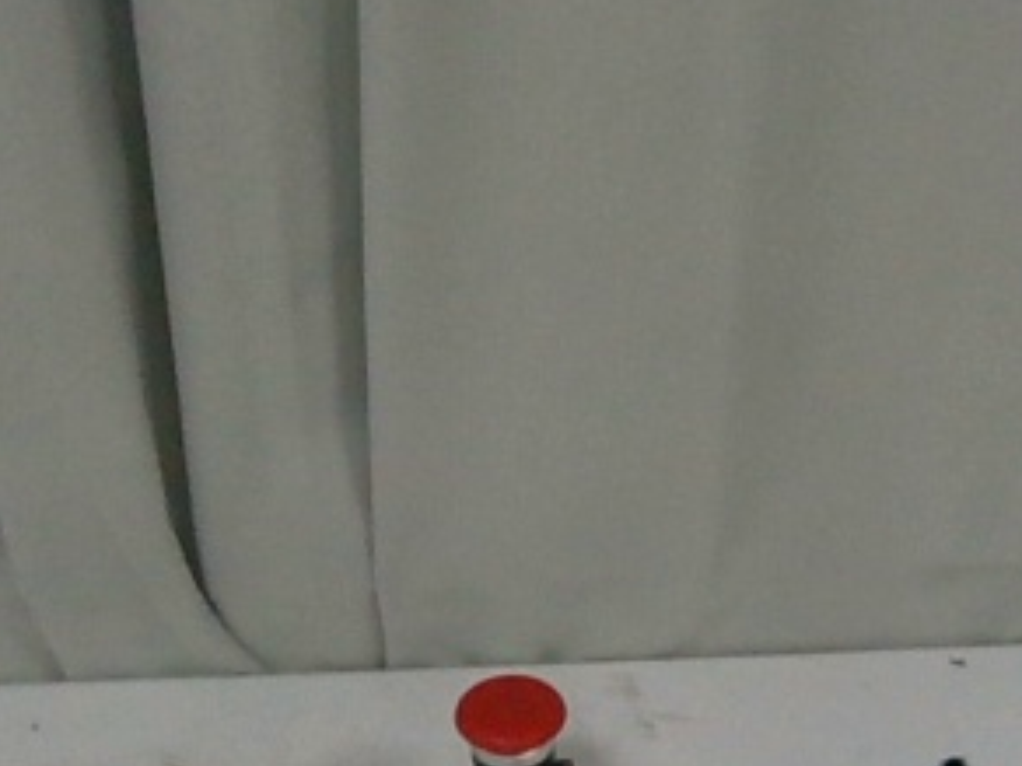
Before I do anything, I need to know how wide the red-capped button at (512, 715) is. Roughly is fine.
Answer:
About 4 centimeters
